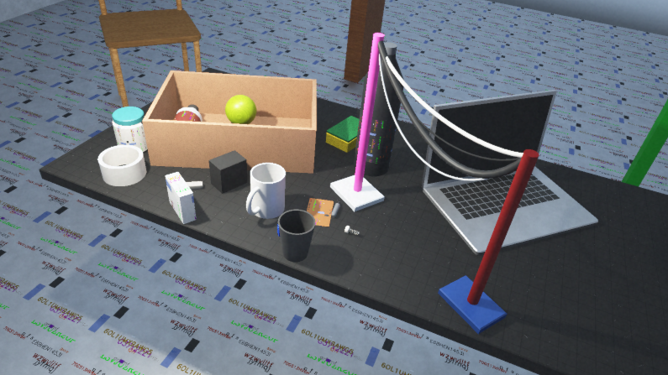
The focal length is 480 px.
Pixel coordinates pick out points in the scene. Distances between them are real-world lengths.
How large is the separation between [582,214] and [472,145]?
291 millimetres

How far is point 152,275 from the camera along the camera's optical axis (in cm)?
174.7

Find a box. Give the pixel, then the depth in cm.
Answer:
[228, 171], 104.2 cm

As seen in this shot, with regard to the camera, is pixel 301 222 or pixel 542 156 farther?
pixel 542 156

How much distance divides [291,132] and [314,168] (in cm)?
12.5

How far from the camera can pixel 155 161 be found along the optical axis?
1.118 meters

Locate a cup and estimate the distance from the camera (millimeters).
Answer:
[296,242], 878 millimeters

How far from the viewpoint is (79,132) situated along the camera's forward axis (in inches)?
95.82

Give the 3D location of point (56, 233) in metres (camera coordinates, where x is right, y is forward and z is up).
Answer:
(-1.076, 1.872, -0.179)

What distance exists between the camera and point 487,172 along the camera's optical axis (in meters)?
0.740

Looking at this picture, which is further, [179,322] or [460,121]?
[179,322]

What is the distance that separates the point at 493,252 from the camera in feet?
2.536

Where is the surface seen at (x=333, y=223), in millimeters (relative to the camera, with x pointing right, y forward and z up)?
(-2, 1017, -76)

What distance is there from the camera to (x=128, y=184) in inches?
41.80

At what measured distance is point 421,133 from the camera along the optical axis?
2.762 ft

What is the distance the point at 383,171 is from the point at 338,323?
0.707 metres

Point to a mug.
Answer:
(266, 193)

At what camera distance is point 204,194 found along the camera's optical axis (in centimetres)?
105.9

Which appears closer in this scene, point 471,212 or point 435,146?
point 435,146

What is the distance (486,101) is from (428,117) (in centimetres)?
181.6
